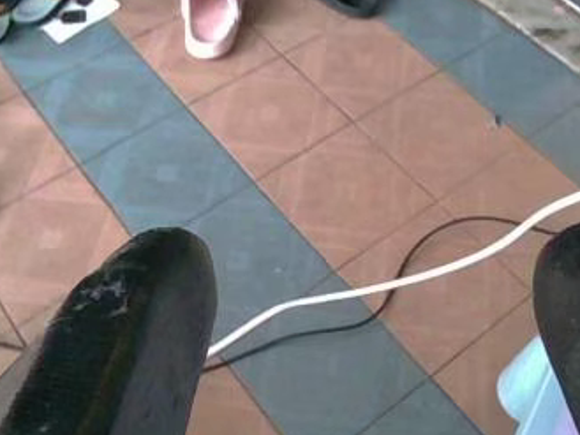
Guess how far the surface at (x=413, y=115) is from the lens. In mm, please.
1055 mm
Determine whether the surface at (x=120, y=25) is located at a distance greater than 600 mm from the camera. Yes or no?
yes
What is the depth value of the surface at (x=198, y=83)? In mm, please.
1108 mm
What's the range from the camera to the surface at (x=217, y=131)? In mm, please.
1061 mm
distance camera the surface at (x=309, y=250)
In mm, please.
953 mm
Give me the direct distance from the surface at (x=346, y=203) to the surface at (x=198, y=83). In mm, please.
314 mm
